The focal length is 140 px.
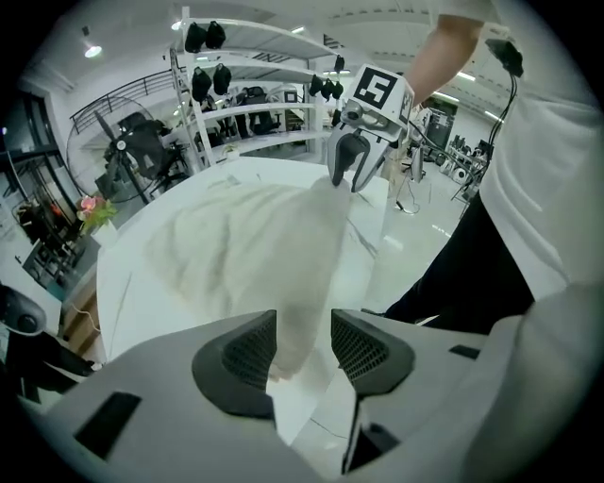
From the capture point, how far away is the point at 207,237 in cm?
23.2

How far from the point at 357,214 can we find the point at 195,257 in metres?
0.30

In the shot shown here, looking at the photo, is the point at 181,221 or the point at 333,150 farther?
the point at 181,221

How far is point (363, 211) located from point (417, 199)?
7.340ft

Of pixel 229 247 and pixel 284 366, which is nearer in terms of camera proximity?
pixel 284 366

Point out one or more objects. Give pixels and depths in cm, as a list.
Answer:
- towel (246, 246): 21.4 cm

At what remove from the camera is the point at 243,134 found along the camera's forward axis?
2.13m

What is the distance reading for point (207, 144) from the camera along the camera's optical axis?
88.6cm

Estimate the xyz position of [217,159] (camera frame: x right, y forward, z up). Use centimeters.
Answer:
(-74.7, 103.8, 71.4)

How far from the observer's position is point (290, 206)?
0.926 ft

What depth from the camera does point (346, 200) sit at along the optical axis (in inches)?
11.41

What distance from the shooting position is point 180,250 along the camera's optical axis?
21.2 cm

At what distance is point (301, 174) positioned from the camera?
396mm

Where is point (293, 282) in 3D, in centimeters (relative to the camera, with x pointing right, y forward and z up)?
(-1.1, 17.1, -5.1)

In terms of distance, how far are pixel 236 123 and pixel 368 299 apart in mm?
3144

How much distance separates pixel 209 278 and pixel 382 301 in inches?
40.80

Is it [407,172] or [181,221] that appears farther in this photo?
[407,172]

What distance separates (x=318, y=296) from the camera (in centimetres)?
15.8
